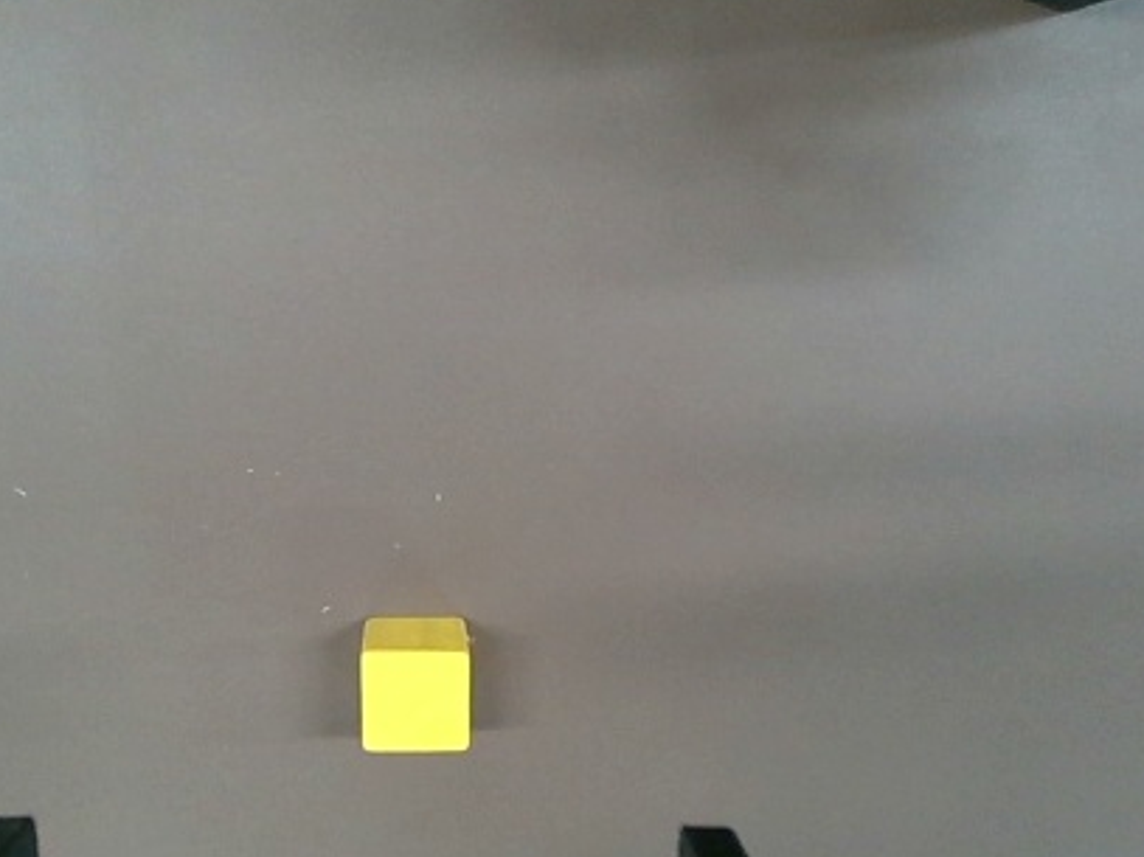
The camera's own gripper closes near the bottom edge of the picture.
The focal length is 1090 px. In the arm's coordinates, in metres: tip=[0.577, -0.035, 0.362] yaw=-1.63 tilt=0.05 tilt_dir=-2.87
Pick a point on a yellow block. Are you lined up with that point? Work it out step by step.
Yellow block: at (411, 684)
Where the gripper would land: (398, 461)
Gap right in the image ~ 0.005 m
Gap up in the image ~ -0.096 m
Image right, in the arm's axes = (cos(yaw), sin(yaw)) = (cos(-1.63), sin(-1.63)) = (-0.059, -0.998)
Image up, in the arm's axes = (-sin(yaw), cos(yaw)) = (0.998, -0.059)
Move = gap right * image right + gap up * image up = 0.005 * (-0.059, -0.998) + (-0.096) * (0.998, -0.059) = (-0.096, 0.001) m
Target = tip + move = (0.577, -0.035) + (-0.096, 0.001) = (0.481, -0.034) m
Length of the move = sqrt((-0.096)**2 + 0.001**2) = 0.096 m
Lined up (within 0.02 m)? 0.096 >= 0.02, so no
